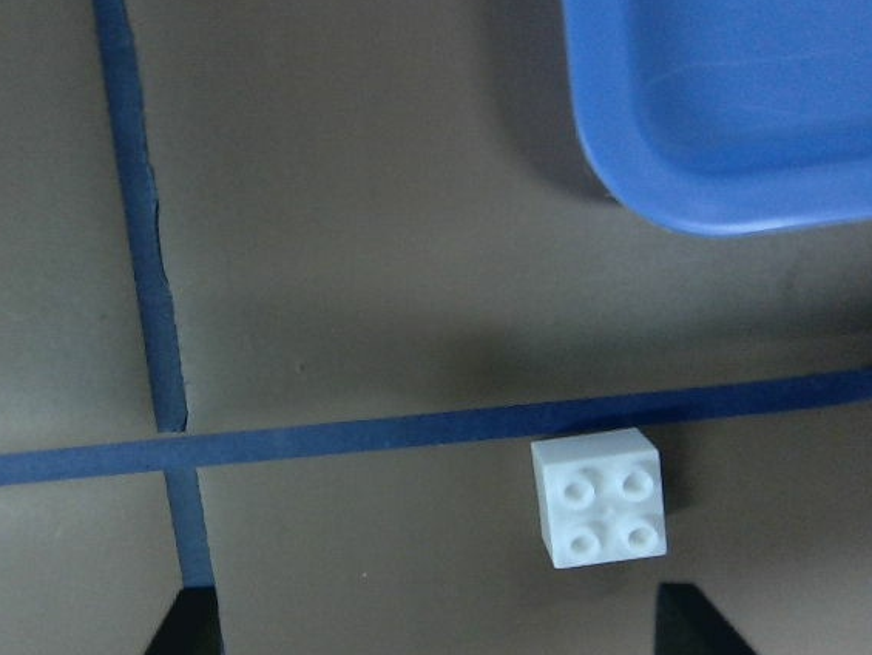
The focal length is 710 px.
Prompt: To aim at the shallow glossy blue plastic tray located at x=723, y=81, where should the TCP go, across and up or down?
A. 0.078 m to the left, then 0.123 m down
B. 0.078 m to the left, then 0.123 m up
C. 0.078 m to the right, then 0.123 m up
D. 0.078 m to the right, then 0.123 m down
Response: C

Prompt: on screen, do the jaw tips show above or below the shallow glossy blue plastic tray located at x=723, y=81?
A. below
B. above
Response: A

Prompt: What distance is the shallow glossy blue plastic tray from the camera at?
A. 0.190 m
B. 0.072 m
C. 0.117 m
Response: A

